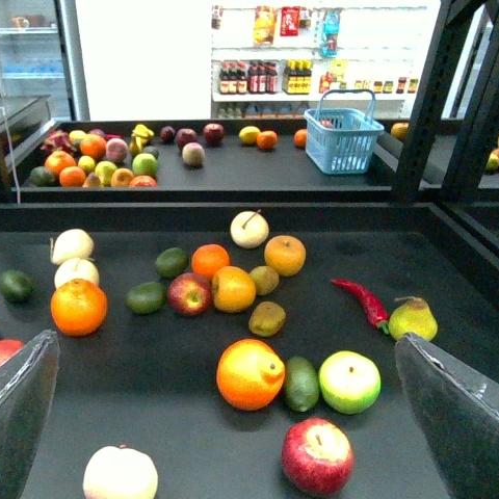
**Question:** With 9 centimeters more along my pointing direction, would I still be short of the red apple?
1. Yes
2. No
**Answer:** 1

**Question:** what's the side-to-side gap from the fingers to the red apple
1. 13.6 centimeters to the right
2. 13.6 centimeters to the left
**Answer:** 1

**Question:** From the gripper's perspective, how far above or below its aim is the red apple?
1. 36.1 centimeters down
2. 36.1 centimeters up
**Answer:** 1

